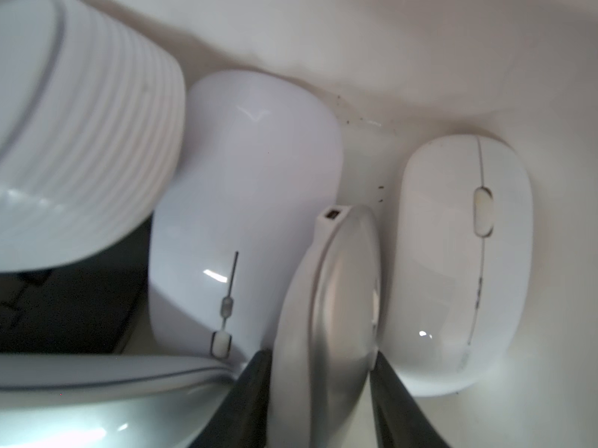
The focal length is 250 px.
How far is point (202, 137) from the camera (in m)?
0.071
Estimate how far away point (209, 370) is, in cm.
7.7
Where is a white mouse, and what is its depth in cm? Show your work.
Pixel: (456, 293)
Endpoints: (439, 394), (480, 136)
Size in the image = sqrt((480 - 439)**2 + (394 - 136)**2) = 261 px
True size ~ 9.2 cm
Distance from the camera = focal length * true size / size in the image = 250 * 9.2 / 261 = 8.8 cm
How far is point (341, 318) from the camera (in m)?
0.070
